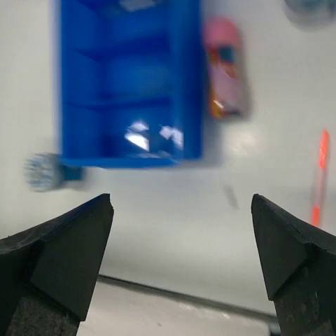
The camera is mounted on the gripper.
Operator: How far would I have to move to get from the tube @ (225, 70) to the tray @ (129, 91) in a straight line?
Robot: 16.1 cm.
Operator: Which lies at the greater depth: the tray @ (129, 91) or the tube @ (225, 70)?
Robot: The tray.
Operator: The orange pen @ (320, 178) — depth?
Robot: 31.6 cm.
